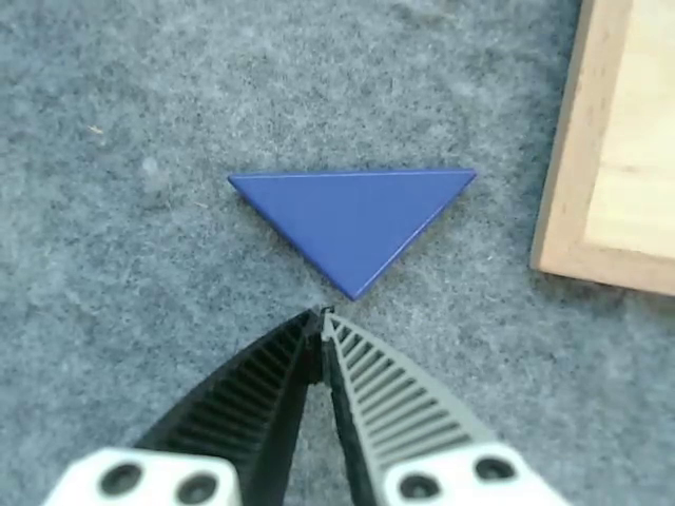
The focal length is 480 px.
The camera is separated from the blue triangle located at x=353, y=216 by 114 mm.
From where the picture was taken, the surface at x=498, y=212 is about 125 mm away.
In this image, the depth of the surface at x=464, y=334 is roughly 124 mm.
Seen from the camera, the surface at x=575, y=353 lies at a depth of 123 mm.
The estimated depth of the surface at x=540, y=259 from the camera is 116 mm.
